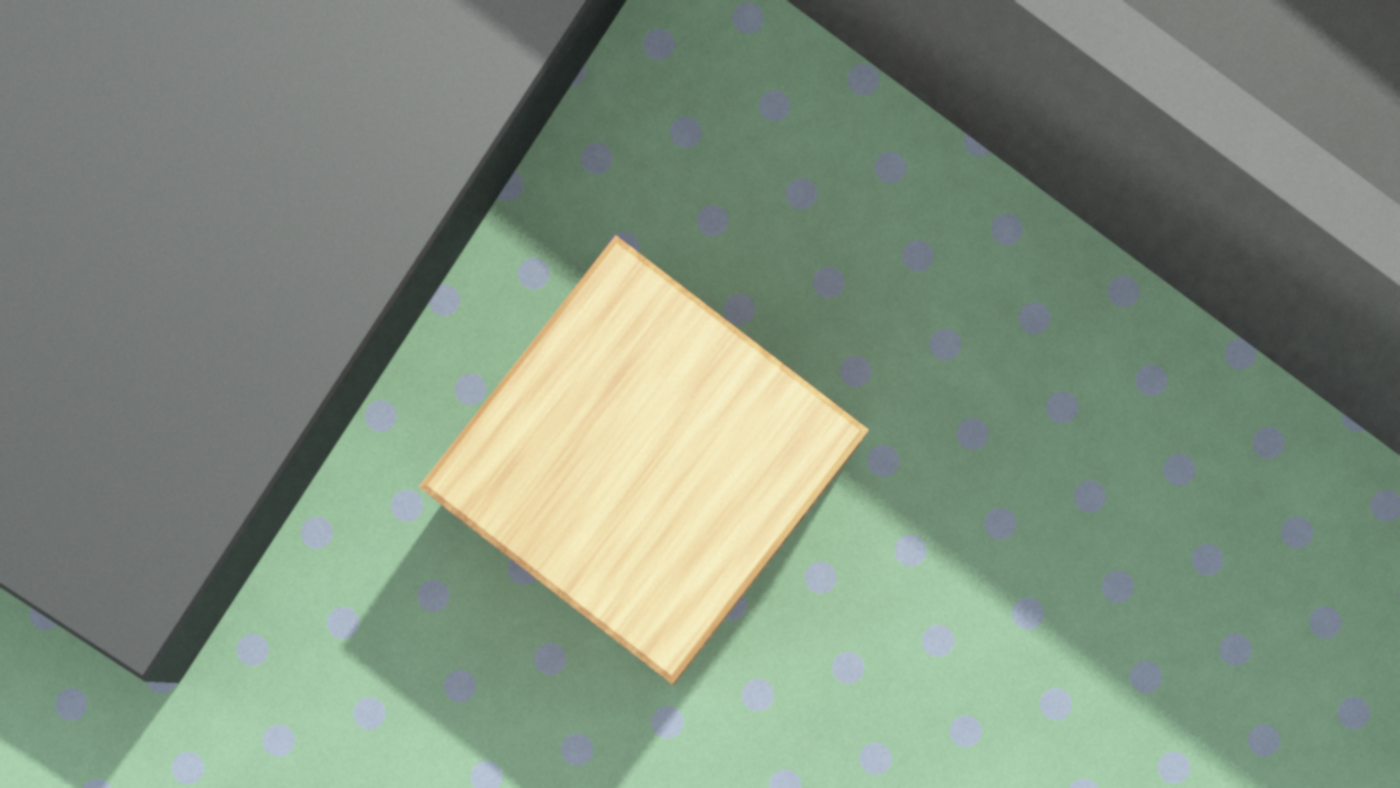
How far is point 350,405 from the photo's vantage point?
65.0 cm

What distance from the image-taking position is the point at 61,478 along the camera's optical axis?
61.9 cm

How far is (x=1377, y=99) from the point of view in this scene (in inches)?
26.25

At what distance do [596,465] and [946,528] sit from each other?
8.5 centimetres

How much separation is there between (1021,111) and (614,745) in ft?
0.466

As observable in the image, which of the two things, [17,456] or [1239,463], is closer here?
[17,456]

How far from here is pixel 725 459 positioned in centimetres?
60.8

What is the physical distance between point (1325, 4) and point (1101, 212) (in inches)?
2.49

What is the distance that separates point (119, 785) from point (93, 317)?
9.4cm

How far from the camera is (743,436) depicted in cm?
60.8

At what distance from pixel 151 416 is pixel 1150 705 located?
19.3 centimetres

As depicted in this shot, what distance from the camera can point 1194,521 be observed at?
26.08 inches

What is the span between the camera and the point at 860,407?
664 millimetres

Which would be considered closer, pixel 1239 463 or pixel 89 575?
pixel 89 575

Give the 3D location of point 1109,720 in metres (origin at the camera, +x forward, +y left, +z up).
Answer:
(0.659, -0.077, -0.061)

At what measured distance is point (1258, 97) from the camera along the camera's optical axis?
26.25 inches

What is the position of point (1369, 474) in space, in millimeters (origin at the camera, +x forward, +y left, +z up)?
(663, -126, -15)

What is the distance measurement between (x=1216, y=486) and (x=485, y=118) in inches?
6.12

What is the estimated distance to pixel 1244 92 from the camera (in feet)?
1.799

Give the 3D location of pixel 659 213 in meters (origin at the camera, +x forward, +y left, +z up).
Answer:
(0.667, 0.008, 0.034)
